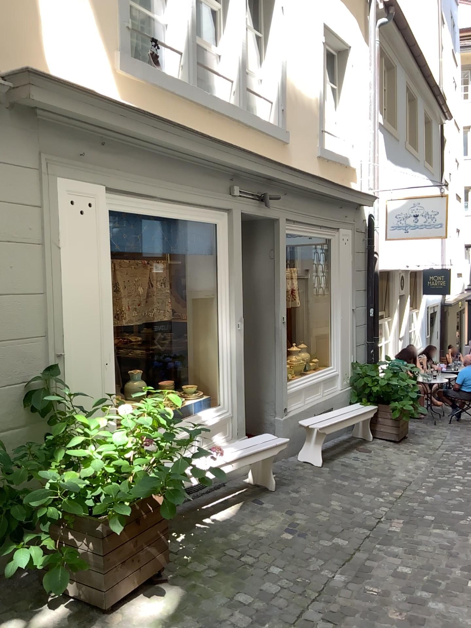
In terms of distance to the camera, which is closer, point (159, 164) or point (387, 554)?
point (387, 554)

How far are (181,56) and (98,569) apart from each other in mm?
4038

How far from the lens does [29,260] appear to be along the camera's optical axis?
317cm

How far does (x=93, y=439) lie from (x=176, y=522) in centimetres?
142

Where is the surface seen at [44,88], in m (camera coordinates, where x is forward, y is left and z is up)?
(3.03, 1.11, 1.29)

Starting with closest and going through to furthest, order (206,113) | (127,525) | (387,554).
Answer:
(127,525)
(387,554)
(206,113)

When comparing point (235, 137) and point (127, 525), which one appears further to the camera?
point (235, 137)

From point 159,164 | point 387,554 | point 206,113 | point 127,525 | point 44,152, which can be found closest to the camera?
point 127,525

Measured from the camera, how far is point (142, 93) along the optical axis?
394 cm

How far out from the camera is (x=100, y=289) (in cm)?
369

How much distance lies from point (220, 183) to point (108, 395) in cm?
229

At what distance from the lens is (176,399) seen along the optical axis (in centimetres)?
318

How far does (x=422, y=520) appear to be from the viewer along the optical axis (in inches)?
168

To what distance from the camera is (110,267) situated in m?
3.87

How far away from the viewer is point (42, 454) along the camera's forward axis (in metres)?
2.91

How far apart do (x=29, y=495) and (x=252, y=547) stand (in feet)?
5.49

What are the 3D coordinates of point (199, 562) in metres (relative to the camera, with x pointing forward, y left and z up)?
(3.37, 0.24, -1.61)

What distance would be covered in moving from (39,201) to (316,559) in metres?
2.96

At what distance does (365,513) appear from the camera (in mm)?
4410

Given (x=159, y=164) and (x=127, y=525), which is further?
(x=159, y=164)

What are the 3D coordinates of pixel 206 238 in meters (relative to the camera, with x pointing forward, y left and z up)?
(4.88, 0.28, 0.69)

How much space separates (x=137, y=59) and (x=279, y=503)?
12.4 ft

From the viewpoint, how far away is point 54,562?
261 cm
